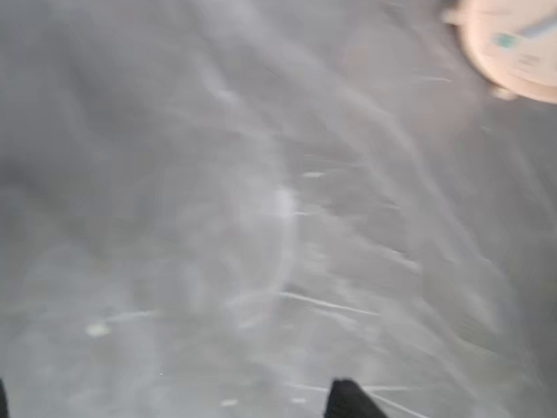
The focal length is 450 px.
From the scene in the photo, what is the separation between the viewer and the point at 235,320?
0.712 ft

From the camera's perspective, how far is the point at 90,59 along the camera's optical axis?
0.182m

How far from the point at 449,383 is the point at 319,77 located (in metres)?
0.185

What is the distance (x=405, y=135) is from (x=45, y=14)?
232 millimetres

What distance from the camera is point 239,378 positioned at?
215 millimetres

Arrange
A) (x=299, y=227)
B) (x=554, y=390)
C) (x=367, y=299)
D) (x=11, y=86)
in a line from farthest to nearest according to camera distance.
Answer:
(x=554, y=390) > (x=367, y=299) > (x=299, y=227) > (x=11, y=86)

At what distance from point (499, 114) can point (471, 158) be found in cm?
5.9

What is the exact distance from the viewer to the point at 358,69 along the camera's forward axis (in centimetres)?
29.5

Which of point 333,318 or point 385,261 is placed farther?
point 385,261

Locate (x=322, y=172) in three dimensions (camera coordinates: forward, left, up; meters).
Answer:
(0.264, -0.022, 0.020)

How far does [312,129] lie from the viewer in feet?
0.863

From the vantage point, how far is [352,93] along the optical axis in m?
0.288

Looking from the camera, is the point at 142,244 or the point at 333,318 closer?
the point at 142,244

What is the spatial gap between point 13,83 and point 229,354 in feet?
0.481

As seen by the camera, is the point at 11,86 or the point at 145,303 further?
the point at 145,303

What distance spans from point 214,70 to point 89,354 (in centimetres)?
13.8

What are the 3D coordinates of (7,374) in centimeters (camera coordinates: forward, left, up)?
(15.2, 9.8, -5.7)

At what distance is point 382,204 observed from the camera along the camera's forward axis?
292 millimetres

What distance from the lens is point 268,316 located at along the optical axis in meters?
0.229

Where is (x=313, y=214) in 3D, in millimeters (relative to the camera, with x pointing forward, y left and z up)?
(256, -16, -2)

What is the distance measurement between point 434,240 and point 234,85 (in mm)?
166

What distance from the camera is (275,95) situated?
24.8 cm

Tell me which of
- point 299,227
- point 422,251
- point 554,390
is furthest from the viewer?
point 554,390
